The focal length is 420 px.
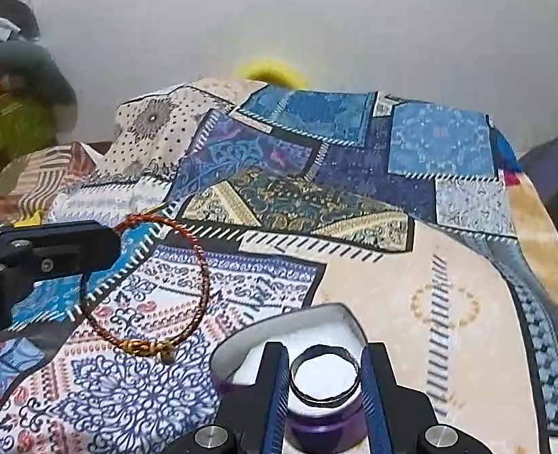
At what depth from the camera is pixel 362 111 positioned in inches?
33.29

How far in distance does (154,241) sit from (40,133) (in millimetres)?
1597

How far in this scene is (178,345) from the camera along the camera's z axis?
1.005ft

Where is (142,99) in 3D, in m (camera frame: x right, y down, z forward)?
(-0.273, -0.255, 0.781)

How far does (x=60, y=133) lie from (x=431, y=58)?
1645 millimetres

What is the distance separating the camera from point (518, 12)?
1153mm

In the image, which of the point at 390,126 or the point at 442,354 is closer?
the point at 442,354

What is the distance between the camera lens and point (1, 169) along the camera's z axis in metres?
1.193

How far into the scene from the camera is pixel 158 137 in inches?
27.15

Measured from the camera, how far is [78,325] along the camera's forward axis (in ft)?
0.995

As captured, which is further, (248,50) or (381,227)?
(248,50)

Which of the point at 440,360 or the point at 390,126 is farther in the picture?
the point at 390,126

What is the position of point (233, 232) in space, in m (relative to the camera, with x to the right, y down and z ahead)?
(-0.045, 0.005, 0.415)

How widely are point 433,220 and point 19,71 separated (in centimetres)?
166.1

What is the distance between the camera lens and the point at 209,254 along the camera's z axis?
39.9 cm

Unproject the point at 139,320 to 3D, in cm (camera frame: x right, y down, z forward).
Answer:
(-11.7, 7.6, 33.1)

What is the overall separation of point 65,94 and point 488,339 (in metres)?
1.875

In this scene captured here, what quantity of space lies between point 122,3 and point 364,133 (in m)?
1.235

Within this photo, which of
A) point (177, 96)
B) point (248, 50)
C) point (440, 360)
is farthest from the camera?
point (248, 50)

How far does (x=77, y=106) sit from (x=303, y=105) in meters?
1.313

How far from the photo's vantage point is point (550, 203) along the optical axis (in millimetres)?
1192

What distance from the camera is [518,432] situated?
18.7cm

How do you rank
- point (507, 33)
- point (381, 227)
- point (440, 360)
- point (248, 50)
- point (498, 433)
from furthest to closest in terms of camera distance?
point (248, 50) → point (507, 33) → point (381, 227) → point (440, 360) → point (498, 433)
